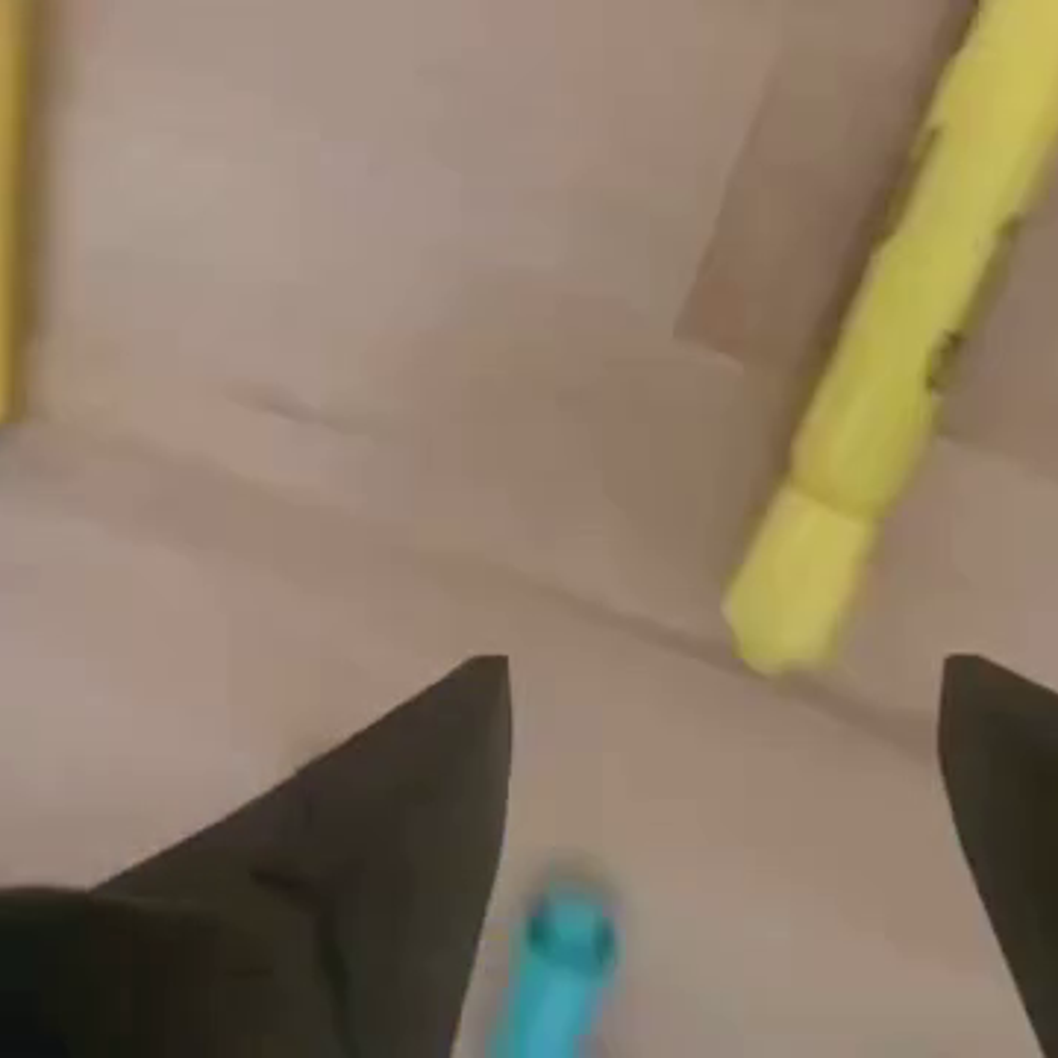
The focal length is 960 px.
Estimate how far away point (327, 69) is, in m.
0.140
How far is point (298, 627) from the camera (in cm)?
16.5
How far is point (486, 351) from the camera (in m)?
0.151
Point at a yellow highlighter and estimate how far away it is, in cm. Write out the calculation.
Location: (1012, 77)
Opposite edges: (855, 302), (955, 345)
Size in pixels = √((955 - 855)² + (345 - 302)²) = 109 px
True size ≈ 1.5 cm
Distance = focal length · true size / size in pixels = 960 · 1.5 / 109 = 13.2 cm
